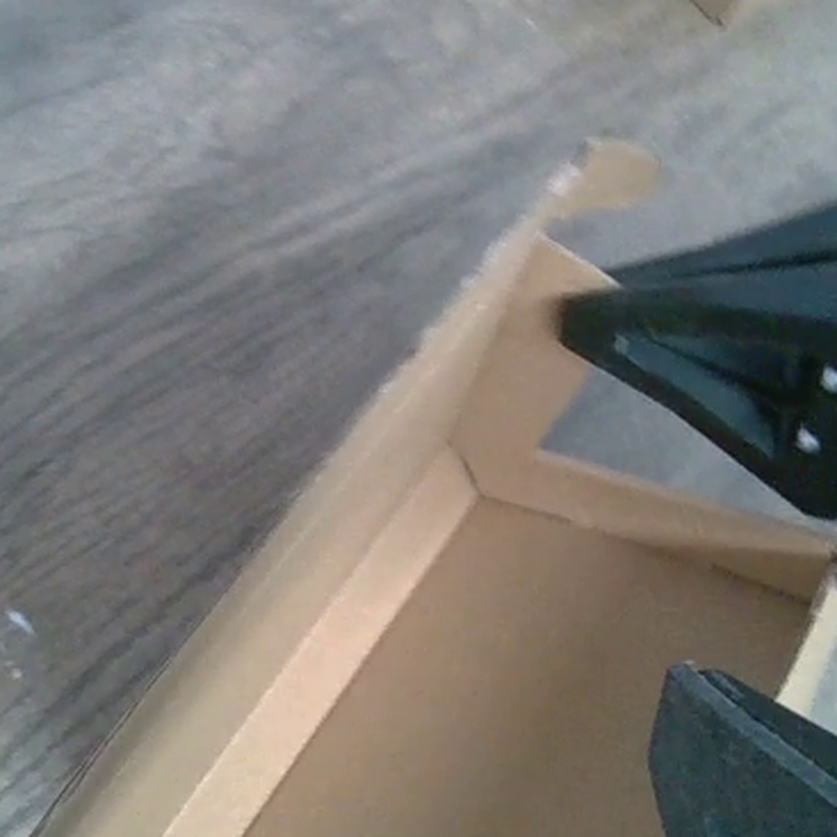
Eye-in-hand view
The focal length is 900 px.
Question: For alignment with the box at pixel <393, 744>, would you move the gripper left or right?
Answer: right

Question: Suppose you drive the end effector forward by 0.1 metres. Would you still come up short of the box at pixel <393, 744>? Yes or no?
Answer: yes

